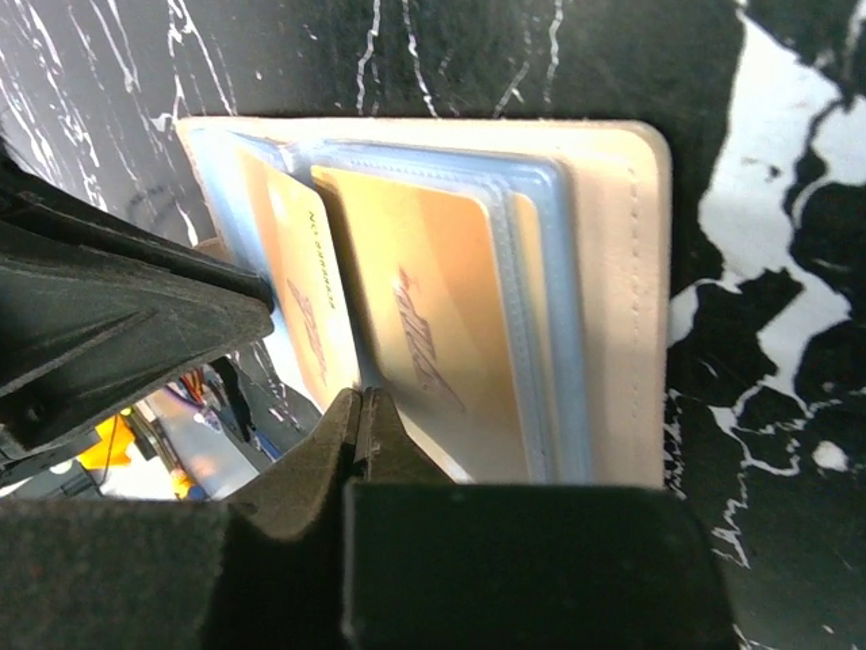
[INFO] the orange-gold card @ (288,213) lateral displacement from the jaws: 1.7 centimetres to the left
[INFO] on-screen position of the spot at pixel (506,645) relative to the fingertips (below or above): below
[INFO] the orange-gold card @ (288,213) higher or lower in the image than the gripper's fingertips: higher
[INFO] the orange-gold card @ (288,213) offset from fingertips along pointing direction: 3.3 centimetres
